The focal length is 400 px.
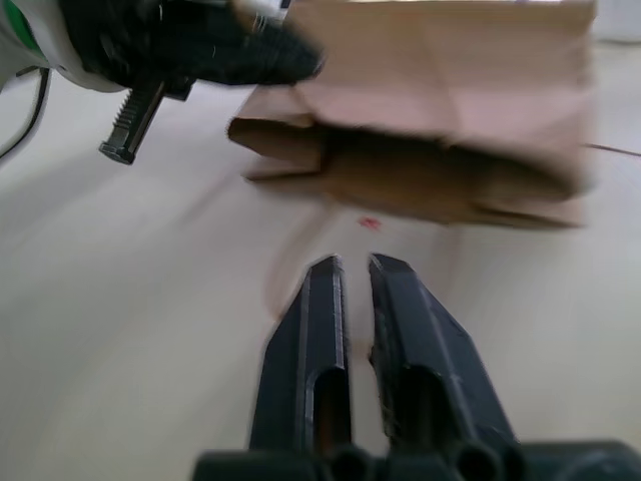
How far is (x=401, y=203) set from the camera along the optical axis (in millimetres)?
229

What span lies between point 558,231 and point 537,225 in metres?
0.010

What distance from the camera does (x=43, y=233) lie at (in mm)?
261

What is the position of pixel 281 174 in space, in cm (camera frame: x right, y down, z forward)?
(-2.3, -4.4, 26.6)

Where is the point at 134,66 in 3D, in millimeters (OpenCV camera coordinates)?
(-79, -76, 172)

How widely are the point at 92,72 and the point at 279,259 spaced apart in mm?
122

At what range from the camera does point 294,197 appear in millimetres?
249

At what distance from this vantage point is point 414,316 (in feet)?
0.228

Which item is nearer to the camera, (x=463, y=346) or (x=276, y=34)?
(x=463, y=346)

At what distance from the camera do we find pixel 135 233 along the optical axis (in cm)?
24.7

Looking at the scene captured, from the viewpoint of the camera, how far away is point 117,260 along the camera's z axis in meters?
0.233

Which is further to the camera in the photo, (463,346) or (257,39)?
(257,39)

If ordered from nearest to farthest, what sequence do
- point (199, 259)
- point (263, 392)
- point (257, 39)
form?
1. point (263, 392)
2. point (257, 39)
3. point (199, 259)

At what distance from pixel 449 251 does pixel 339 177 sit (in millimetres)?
85

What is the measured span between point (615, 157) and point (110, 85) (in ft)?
0.919

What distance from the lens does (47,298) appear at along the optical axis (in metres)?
0.219

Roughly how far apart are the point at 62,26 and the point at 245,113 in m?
0.107

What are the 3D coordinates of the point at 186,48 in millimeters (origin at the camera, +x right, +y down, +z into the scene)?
(-53, -79, 162)

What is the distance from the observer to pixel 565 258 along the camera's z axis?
7.45 inches

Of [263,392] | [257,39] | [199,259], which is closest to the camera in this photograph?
[263,392]

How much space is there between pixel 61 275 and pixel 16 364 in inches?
2.23

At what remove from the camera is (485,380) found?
6.4 cm
